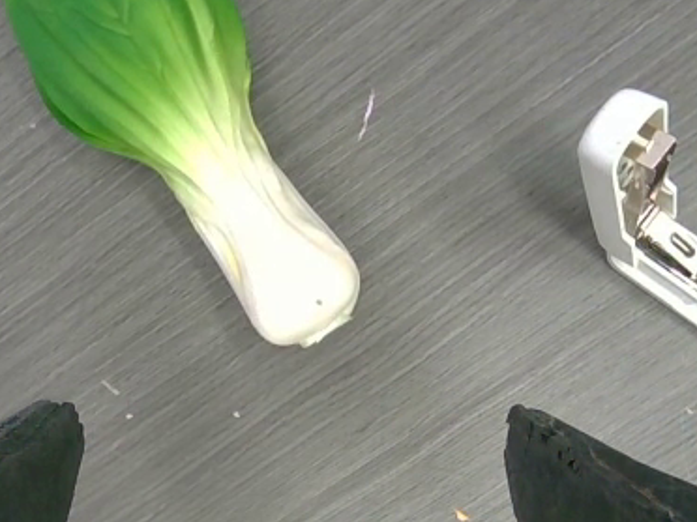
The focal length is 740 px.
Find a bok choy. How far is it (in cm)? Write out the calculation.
Pixel: (120, 4)
Edges: (93, 143), (250, 72)
Apparent span = sqrt((250 - 93)**2 + (143 - 72)**2) = 172 px
Physical span ~ 7.8 cm
Distance from the camera = focal length * physical span / apparent span = 740 * 7.8 / 172 = 33.6 cm
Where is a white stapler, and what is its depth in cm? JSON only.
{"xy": [628, 145], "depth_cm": 23.1}
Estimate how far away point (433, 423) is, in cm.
34.7
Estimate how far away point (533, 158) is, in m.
0.344
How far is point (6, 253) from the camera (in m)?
0.386
